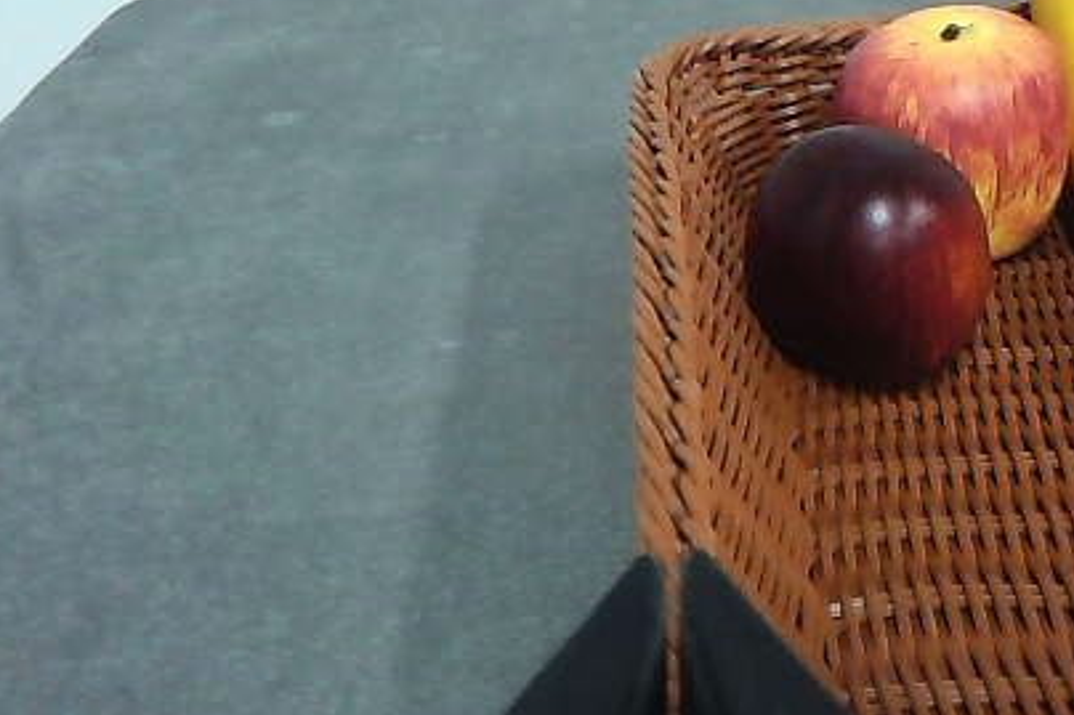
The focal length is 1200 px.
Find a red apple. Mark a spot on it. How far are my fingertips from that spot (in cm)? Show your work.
Where the fingertips would meet: at (683, 589), depth ~ 12.3 cm
Red apple: at (968, 78), depth ~ 32.8 cm
Forward = object depth - fingertip depth = 32.8 - 12.3 = 20.5 cm
Right of the fingertips ~ 7.9 cm
Down from the fingertips ~ -9.0 cm
Straight-line distance = sqrt(forward**2 + right**2 + down**2) = sqrt(20.5**2 + 7.9**2 + (-9.0)**2) = 23.7 cm
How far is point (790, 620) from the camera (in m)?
0.241
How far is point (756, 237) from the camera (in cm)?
31.3
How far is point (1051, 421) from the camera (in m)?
0.304
